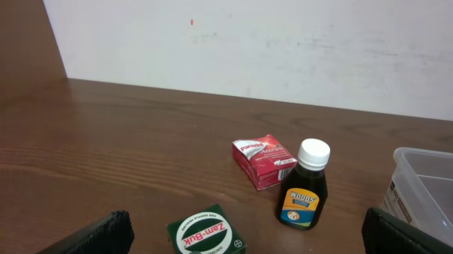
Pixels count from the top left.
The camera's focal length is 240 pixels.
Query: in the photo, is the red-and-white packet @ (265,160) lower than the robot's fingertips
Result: nope
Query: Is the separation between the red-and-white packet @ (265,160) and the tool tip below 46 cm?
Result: yep
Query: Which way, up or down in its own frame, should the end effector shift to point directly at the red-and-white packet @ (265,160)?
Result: down
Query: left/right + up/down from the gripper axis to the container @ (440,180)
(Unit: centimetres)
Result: right 23.7 cm, then down 10.2 cm
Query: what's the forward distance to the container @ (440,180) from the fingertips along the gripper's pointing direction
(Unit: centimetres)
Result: approximately 16.5 cm
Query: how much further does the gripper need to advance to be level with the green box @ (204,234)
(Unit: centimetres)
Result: approximately 10.6 cm
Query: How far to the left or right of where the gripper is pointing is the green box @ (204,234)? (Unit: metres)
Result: left 0.038 m
